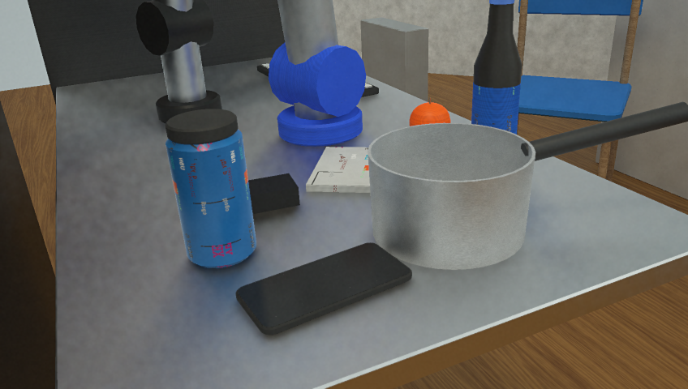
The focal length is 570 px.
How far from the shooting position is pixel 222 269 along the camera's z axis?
584 millimetres

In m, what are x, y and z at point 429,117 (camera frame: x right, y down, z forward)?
(0.127, -0.115, 0.855)

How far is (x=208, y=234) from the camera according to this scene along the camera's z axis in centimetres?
56.3

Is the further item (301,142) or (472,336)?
(301,142)

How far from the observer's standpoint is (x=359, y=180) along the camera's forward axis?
2.447ft

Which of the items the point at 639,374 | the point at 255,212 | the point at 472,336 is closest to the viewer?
the point at 472,336

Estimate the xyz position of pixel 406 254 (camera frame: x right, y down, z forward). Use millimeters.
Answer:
(62, 60, 575)

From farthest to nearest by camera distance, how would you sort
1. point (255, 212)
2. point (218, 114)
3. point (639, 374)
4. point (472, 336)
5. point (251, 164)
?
point (639, 374)
point (251, 164)
point (255, 212)
point (218, 114)
point (472, 336)

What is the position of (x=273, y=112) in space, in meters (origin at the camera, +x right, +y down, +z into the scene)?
(-0.133, -0.154, 1.076)

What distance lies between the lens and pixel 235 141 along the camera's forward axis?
21.47 inches

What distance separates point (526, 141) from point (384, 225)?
17.5 cm

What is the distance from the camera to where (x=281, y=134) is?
92.2 cm

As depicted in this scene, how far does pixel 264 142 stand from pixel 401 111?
10.46 inches

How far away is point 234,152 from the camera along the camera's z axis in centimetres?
54.6

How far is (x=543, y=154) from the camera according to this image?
1.957ft

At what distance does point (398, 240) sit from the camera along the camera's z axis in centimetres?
57.4

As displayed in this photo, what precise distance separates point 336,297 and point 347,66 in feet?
1.515

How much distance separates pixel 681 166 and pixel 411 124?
180.9cm

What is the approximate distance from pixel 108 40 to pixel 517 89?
3.356ft

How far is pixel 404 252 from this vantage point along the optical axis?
576mm

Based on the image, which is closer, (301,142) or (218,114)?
(218,114)

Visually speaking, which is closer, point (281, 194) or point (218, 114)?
point (218, 114)

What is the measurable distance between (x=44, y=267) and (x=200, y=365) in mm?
1105
